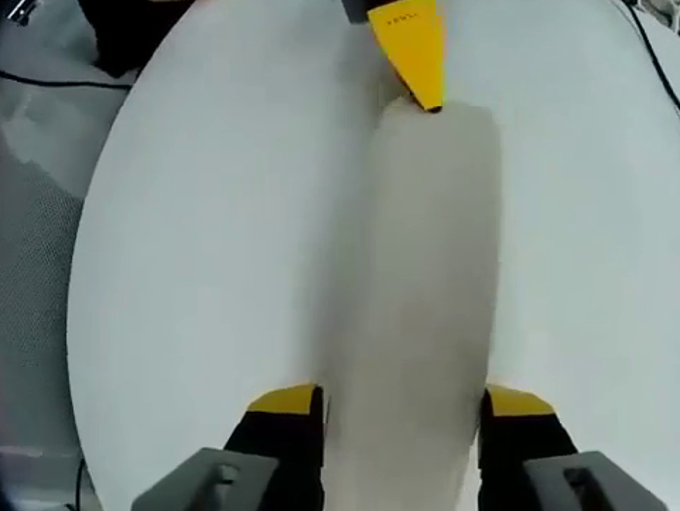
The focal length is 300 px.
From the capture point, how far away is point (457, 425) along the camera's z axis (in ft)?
0.281

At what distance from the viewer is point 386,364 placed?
0.098 m

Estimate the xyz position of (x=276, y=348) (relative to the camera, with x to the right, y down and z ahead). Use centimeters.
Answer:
(-3.2, 4.5, 13.8)

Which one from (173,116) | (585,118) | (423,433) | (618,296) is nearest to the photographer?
(423,433)

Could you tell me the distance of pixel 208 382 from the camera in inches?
5.59

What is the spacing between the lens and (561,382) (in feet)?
0.349

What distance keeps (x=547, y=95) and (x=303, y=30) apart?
191 millimetres

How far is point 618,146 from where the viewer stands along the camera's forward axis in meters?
0.123

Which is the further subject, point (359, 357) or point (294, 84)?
point (294, 84)

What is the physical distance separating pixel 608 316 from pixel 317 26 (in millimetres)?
284

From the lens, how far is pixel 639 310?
10.2 centimetres

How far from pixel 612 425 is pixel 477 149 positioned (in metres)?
0.168

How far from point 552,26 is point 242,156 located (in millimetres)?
278

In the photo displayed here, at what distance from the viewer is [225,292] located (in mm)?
150

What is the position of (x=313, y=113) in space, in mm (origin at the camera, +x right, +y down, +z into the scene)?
(-19, -84, 165)

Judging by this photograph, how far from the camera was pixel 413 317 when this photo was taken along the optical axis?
10.0cm

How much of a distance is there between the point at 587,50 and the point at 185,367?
380 mm

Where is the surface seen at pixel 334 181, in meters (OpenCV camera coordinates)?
(-0.004, -0.038, 0.151)

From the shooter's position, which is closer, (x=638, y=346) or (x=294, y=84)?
(x=638, y=346)

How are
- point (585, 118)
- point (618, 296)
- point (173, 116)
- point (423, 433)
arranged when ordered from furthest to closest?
point (173, 116), point (585, 118), point (618, 296), point (423, 433)

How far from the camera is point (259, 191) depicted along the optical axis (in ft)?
0.522

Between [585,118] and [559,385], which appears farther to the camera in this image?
[585,118]

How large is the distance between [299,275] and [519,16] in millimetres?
274
